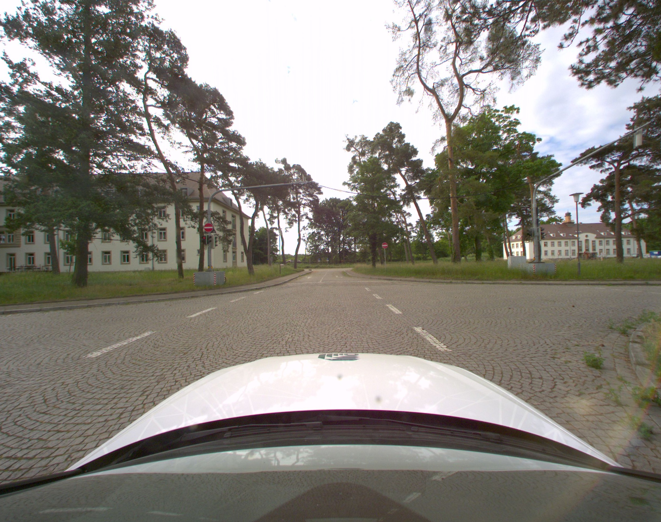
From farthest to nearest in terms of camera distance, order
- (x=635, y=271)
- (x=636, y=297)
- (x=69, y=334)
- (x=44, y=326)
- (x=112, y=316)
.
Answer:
(x=635, y=271), (x=636, y=297), (x=112, y=316), (x=44, y=326), (x=69, y=334)

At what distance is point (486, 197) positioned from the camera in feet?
82.2

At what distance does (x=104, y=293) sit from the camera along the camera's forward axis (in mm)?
12702

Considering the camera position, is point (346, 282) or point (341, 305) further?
point (346, 282)

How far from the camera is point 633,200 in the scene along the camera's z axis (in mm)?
20840

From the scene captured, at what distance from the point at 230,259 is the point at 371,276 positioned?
103 feet

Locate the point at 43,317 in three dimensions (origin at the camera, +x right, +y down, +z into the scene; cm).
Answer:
(-932, 183, 791)

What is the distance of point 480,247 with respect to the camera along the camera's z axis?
29034 mm

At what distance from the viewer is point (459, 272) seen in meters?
18.8

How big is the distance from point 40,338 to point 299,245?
40866mm

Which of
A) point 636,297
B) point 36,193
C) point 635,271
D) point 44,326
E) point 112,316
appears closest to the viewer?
point 44,326

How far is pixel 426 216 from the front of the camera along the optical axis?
31740 mm

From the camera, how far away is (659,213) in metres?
22.8

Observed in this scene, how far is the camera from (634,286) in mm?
12283

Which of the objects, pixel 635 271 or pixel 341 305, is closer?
pixel 341 305

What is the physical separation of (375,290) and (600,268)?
15.3 meters

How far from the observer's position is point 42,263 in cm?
3919

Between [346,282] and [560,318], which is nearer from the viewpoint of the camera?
[560,318]

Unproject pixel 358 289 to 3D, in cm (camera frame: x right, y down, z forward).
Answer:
(126, 161, 1343)

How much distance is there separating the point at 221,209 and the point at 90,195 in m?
29.5

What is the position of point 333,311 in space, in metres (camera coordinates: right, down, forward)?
(-0.04, 1.56, 7.57)

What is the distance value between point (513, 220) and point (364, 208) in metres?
51.9

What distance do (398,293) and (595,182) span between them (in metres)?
30.5
